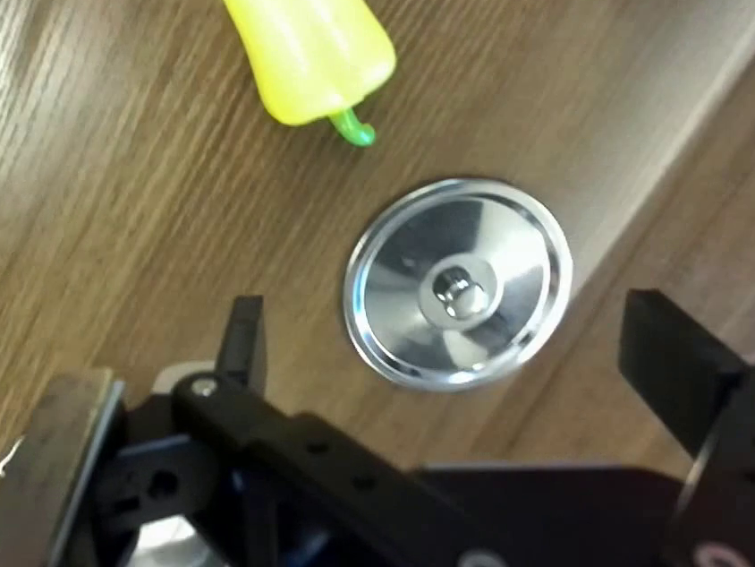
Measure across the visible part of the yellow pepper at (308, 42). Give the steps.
Physical size ≈ 4.6 cm
Opposite edges: (251, 69), (373, 13)
Apparent size = √((373 − 251)² + (69 − 13)²) = 134 px
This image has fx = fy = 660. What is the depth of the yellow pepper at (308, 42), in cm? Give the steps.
Distance = focal length × physical size / apparent size = 660 × 4.6 / 134 = 22.7 cm
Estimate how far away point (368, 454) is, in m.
0.090
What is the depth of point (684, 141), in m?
0.287
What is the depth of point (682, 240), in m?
0.305
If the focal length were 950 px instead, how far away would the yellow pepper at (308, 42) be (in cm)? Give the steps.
Distance = focal length × physical size / apparent size = 950 × 4.6 / 134 = 32.6 cm
